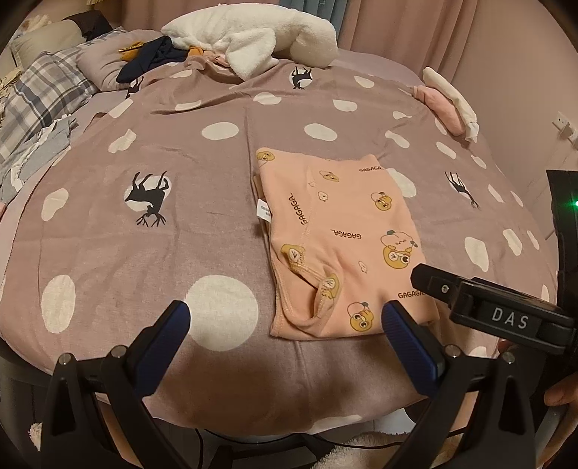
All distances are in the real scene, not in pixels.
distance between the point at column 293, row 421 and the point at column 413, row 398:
4.9 inches
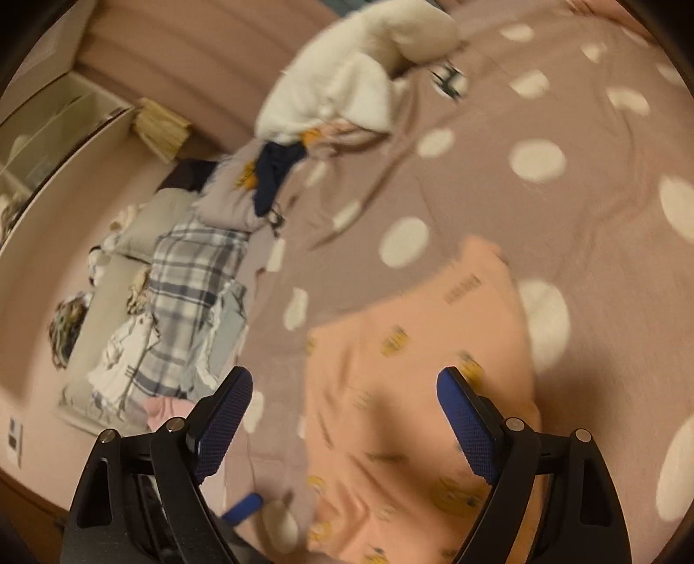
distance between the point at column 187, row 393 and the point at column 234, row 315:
9.5 inches
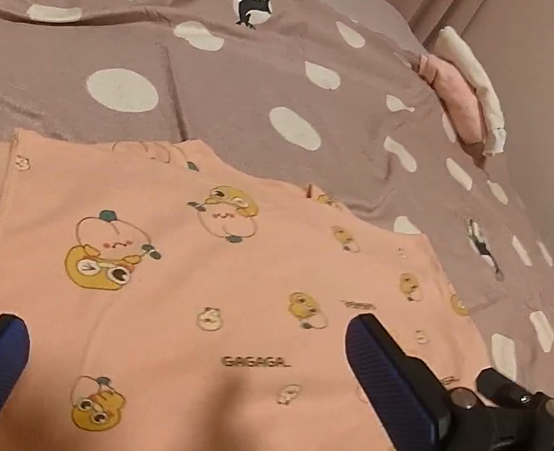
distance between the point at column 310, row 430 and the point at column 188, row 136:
9.3 inches
